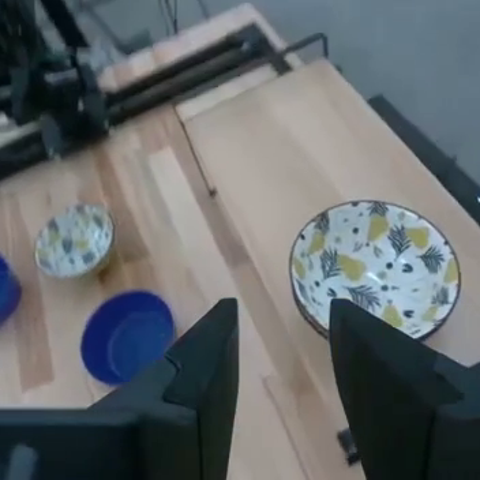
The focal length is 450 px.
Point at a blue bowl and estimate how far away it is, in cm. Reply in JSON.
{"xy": [128, 334], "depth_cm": 56.8}
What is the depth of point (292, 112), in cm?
51.6
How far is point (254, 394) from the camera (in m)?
0.500
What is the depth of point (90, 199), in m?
0.710
